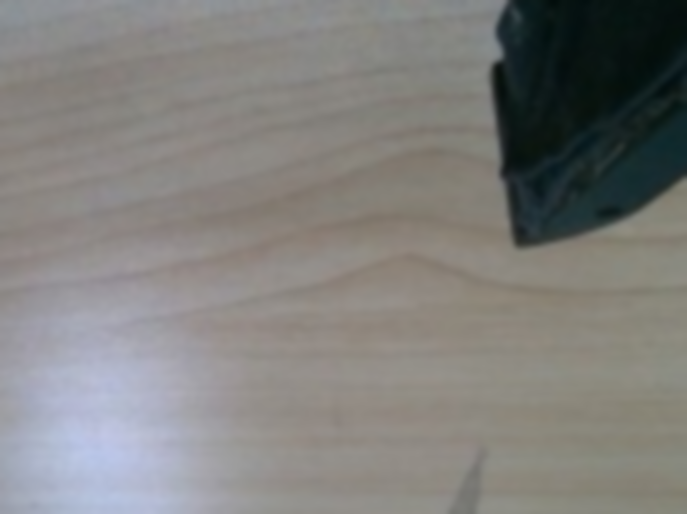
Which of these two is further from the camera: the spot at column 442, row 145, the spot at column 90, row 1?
spot at column 442, row 145

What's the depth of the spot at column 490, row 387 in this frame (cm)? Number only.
19.2

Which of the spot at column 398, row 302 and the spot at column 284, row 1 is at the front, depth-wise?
spot at column 284, row 1

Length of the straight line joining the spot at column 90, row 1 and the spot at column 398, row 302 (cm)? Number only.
8.7

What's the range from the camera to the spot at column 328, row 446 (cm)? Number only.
20.5

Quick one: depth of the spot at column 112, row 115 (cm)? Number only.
13.3

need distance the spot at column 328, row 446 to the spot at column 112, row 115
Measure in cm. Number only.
10.8

